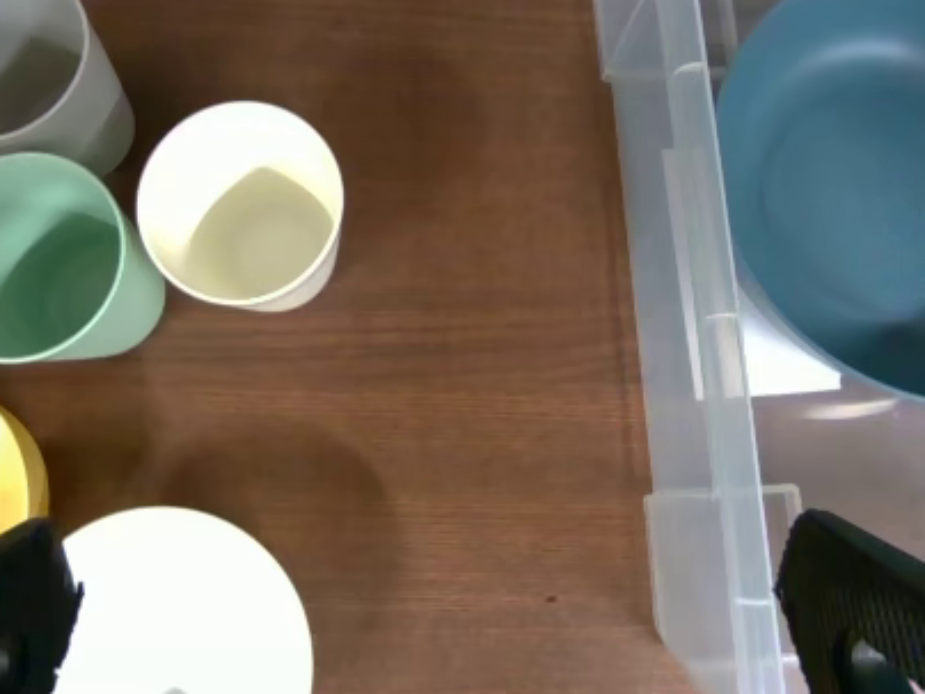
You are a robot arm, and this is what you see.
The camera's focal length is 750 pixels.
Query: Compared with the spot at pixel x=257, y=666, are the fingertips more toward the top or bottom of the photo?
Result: Top.
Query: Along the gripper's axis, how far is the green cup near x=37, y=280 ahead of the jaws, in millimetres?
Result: 231 mm.
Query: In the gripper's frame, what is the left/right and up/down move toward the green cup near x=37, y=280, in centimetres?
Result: Left 18.0 cm, down 6.9 cm.
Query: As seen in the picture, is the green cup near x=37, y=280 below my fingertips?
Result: No.
